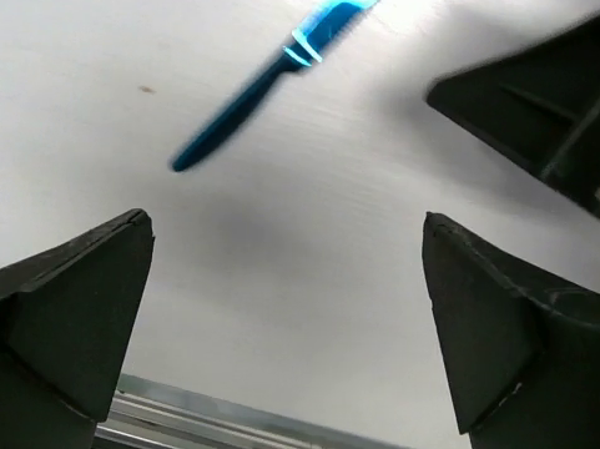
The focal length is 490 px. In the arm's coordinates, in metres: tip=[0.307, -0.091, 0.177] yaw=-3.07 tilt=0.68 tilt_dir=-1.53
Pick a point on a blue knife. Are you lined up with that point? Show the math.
Blue knife: pixel (300, 49)
Going straight down, the gripper lands at: (289, 140)
Gap right in the image ≈ 0.007 m
Gap up in the image ≈ 0.057 m
Image right, in the arm's axes = (cos(yaw), sin(yaw)) = (cos(-3.07), sin(-3.07)) = (-0.997, -0.072)
Image up, in the arm's axes = (-sin(yaw), cos(yaw)) = (0.072, -0.997)
Move = gap right × image right + gap up × image up = 0.007 × (-0.997, -0.072) + 0.057 × (0.072, -0.997) = (-0.003, -0.057) m
Target = tip + move = (0.307, -0.091) + (-0.003, -0.057) = (0.304, -0.148) m
Length of the move = √((-0.003)² + (-0.057)²) = 0.057 m
Lined up (within 0.02 m)? 0.057 ≥ 0.02, so no
